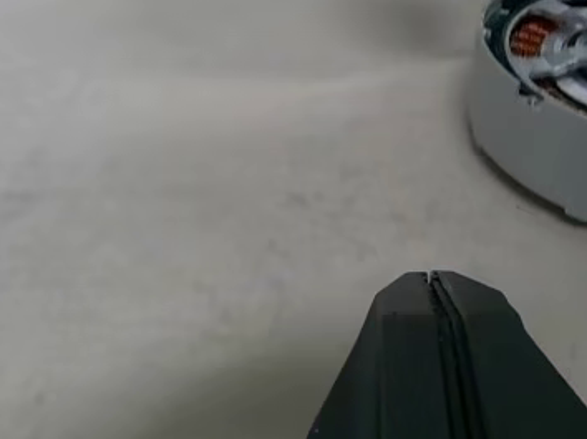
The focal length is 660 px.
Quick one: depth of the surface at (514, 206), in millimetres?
I'd say 150 mm.
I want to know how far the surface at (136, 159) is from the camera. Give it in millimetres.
That's 171 mm.
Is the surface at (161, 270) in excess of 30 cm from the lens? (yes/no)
No.
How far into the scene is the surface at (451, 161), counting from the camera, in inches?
Depth: 6.4 in.
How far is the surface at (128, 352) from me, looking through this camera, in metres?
About 0.126 m from the camera.
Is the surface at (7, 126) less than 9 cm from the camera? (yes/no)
No.
